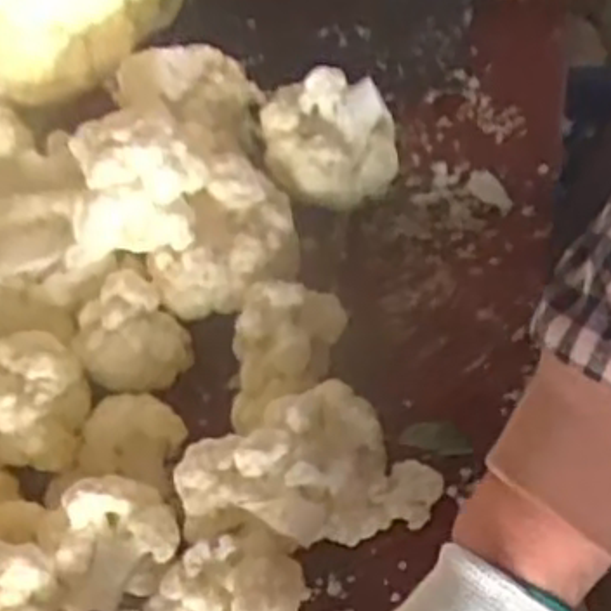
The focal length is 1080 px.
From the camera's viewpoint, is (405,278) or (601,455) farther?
(405,278)

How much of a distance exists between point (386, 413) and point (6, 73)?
25.2 cm

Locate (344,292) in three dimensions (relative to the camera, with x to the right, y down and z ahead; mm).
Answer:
(21, -6, 558)

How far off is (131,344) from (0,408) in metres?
0.07

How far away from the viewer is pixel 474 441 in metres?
0.50

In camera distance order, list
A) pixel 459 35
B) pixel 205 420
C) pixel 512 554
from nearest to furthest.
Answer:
1. pixel 512 554
2. pixel 205 420
3. pixel 459 35

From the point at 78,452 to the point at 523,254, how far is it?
0.795 feet

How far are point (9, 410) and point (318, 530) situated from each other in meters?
0.14

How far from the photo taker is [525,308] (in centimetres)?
53.7

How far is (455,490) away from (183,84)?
0.820 feet

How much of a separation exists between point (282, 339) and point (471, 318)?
10.4 cm

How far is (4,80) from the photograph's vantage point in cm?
57.0

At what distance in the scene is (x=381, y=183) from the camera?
57.2 cm

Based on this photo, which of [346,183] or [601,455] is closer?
[601,455]

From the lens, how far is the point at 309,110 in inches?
22.19

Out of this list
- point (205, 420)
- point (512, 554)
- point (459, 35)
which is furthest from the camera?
point (459, 35)

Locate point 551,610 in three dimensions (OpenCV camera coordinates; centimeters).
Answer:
(8.2, 10.2, 34.5)

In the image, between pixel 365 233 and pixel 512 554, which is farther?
pixel 365 233

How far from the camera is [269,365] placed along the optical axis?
19.31 inches

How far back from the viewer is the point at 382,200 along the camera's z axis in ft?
1.92

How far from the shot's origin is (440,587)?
35.5cm

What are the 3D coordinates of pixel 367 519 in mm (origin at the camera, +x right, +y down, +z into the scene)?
(27, 95, 470)

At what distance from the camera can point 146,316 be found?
51.5cm
